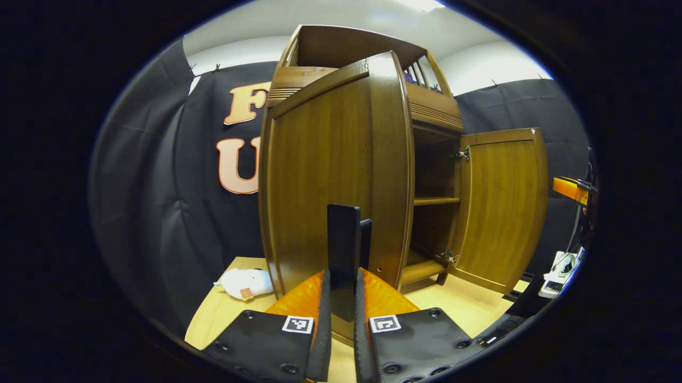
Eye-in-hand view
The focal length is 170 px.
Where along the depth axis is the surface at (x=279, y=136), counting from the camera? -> 28.4 cm or so.
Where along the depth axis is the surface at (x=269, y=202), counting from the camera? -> 31.9 cm or so.
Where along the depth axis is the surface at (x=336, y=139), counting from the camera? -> 18.6 cm or so.
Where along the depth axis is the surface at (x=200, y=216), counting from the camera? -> 70.6 cm or so.
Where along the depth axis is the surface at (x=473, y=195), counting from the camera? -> 37.9 cm or so.
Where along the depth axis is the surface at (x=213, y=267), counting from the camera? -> 73.2 cm or so.
